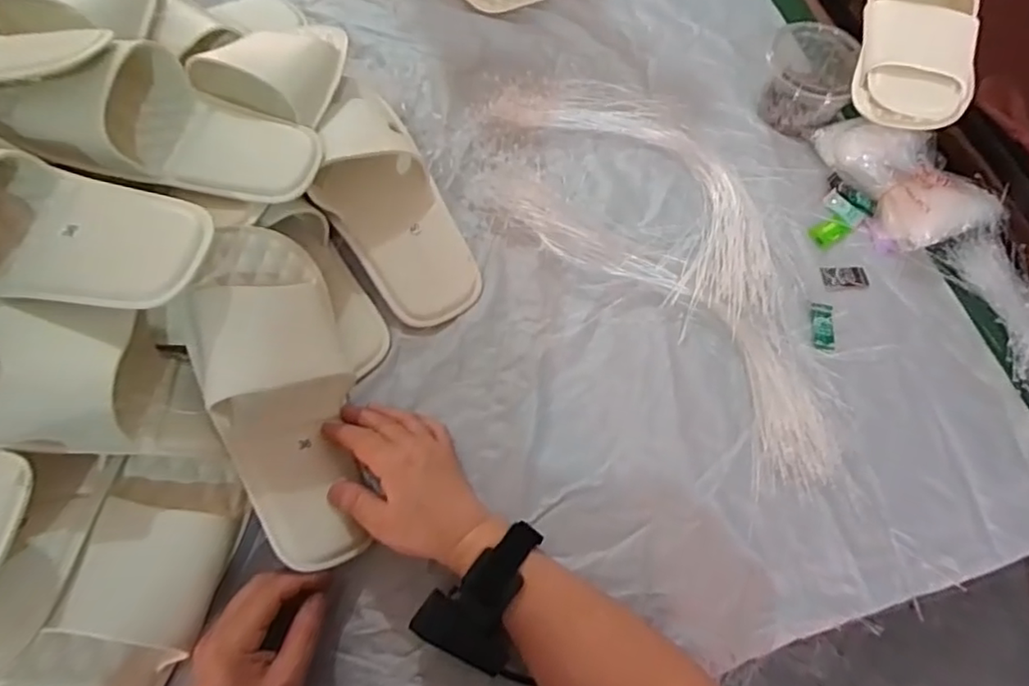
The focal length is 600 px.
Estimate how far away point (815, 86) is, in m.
0.65
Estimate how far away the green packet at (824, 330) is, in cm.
58.5
